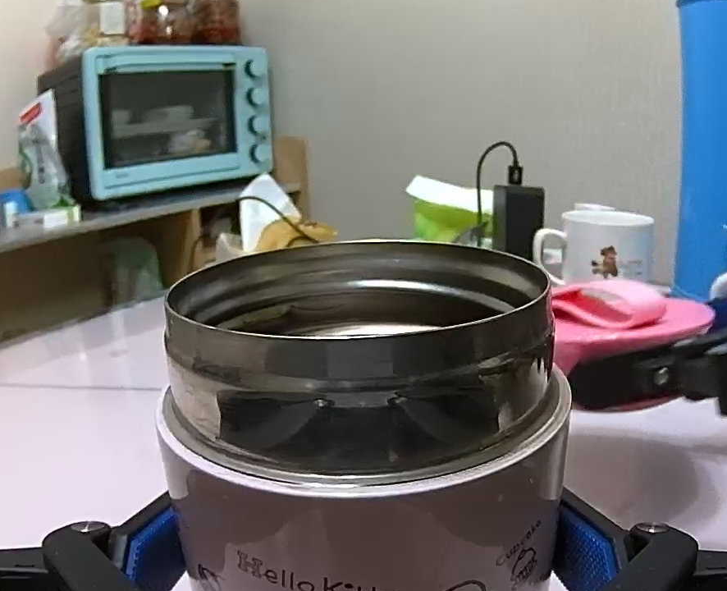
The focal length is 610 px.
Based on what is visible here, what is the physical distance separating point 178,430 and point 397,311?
51mm

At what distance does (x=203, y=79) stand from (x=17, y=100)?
0.40 metres

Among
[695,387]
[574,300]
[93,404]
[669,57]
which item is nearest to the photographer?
[695,387]

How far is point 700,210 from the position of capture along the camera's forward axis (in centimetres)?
43.7

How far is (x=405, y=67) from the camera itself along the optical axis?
1.10m

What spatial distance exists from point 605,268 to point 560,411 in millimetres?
399

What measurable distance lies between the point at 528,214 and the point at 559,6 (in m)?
0.59

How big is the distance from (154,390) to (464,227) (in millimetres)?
343

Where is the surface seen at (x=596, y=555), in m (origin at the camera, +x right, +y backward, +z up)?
(0.041, -0.095, -0.045)

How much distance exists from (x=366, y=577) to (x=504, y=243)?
0.47m

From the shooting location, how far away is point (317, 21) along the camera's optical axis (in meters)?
1.19

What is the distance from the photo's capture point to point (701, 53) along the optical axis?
406mm

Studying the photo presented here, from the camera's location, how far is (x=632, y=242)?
18.06 inches

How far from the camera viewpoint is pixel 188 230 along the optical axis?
1133mm

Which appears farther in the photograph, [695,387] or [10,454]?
[10,454]

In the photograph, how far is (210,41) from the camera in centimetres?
119.4

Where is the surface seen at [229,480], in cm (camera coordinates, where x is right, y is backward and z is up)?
(-1.9, -8.3, -2.6)

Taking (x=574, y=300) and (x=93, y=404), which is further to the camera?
(x=93, y=404)

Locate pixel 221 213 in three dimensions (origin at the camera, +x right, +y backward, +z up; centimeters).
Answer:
(-30.9, -131.2, 18.1)

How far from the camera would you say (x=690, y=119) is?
0.44 m

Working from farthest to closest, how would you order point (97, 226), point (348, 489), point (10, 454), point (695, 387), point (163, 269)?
1. point (163, 269)
2. point (97, 226)
3. point (10, 454)
4. point (695, 387)
5. point (348, 489)

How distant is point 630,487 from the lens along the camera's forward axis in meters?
0.26

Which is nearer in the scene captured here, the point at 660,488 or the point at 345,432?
the point at 345,432
